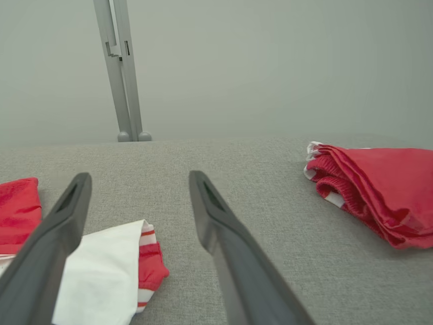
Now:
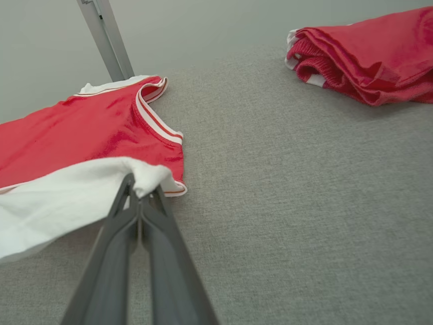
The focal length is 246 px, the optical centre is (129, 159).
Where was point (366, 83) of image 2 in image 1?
[390, 224]
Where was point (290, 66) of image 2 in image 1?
[308, 176]
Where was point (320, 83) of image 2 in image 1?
[338, 203]
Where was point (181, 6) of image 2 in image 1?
[200, 80]
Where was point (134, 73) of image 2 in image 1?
[142, 128]
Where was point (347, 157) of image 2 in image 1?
[368, 301]
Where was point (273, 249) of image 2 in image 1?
out of view
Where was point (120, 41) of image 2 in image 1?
[136, 97]
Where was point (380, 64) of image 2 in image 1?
[407, 211]
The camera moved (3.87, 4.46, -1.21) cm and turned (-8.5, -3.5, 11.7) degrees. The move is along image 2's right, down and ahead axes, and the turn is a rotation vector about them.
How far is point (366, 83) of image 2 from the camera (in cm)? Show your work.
Match in image 1: (390, 224)
Lens distortion: too large to triangulate
Estimated depth ≈ 20.3 cm
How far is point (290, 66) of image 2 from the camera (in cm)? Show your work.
Match in image 1: (308, 176)
Lens distortion: small
With the camera's turn undone = (308, 176) rotated by (8.5, 3.5, -11.7) degrees = (330, 99)
Parallax in x = 330 - 290 = 40 px
Pixels from centre = 330 - 129 = 201 px
Depth = (focal length * move right - pixels from centre * move ahead) / parallax = (246 * 3.87 - 201 * (-1.21)) / 40 = (952.02 - (-243.21)) / 40 = 1195.23 / 40 = 29.9 cm
